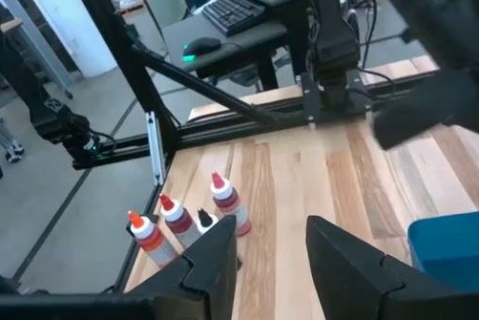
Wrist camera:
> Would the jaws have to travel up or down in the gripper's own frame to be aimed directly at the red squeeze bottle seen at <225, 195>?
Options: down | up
down
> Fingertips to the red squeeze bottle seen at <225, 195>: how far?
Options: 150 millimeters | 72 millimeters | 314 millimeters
314 millimeters
